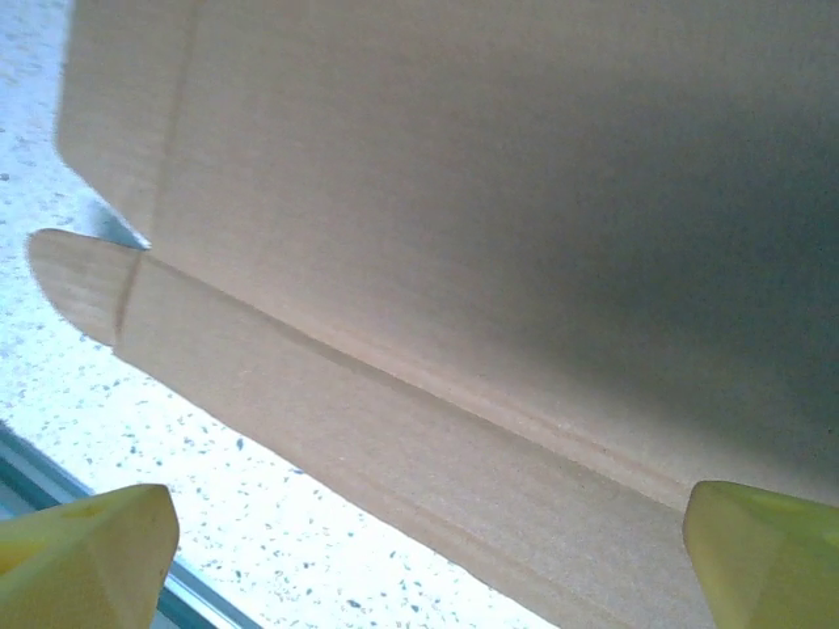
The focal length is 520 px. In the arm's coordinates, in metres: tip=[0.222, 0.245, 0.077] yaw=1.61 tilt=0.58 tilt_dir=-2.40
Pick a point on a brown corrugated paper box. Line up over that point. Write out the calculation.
Brown corrugated paper box: pixel (490, 256)
Spot straight below the gripper: (515, 428)
Offset right in the image ≈ -0.006 m
Offset up in the image ≈ 0.052 m
Image right, in the arm's axes = (cos(yaw), sin(yaw)) = (cos(1.61), sin(1.61)) = (-0.039, 0.999)
Image up, in the arm's axes = (-sin(yaw), cos(yaw)) = (-0.999, -0.039)
Move = offset right * image right + offset up * image up = -0.006 * (-0.039, 0.999) + 0.052 * (-0.999, -0.039) = (-0.052, -0.008) m
Target = tip + move = (0.222, 0.245) + (-0.052, -0.008) = (0.170, 0.237) m
Length of the move = sqrt((-0.052)^2 + (-0.008)^2) = 0.053 m
Lined up before the move (within 0.02 m)? 0.053 >= 0.02, so no
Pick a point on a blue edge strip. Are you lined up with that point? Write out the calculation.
Blue edge strip: pixel (190, 603)
Spot straight below the gripper: (515, 428)
Offset right in the image ≈ -0.137 m
Offset up in the image ≈ -0.086 m
Image right, in the arm's axes = (cos(yaw), sin(yaw)) = (cos(1.61), sin(1.61)) = (-0.039, 0.999)
Image up, in the arm's axes = (-sin(yaw), cos(yaw)) = (-0.999, -0.039)
Move = offset right * image right + offset up * image up = -0.137 * (-0.039, 0.999) + (-0.086) * (-0.999, -0.039) = (0.091, -0.134) m
Target = tip + move = (0.222, 0.245) + (0.091, -0.134) = (0.313, 0.111) m
Length of the move = sqrt(0.091^2 + (-0.134)^2) = 0.162 m
Lined up (within 0.02 m)? 0.162 >= 0.02, so no
